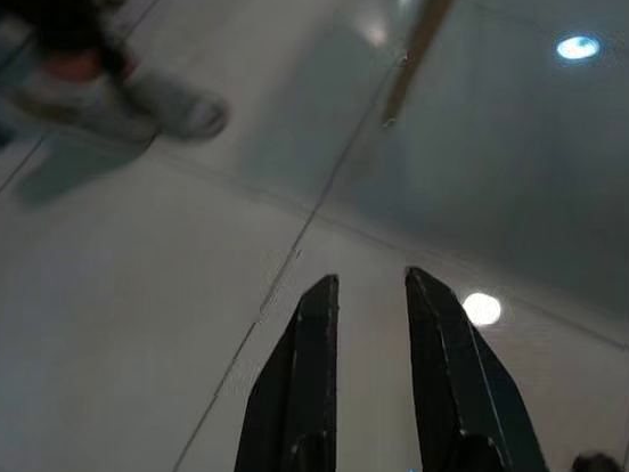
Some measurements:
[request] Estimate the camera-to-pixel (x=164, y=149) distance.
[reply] approximately 919 mm
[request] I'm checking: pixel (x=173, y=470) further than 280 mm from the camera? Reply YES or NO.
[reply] YES
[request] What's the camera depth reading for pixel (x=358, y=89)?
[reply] approximately 901 mm
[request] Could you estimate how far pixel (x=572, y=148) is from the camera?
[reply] approximately 809 mm
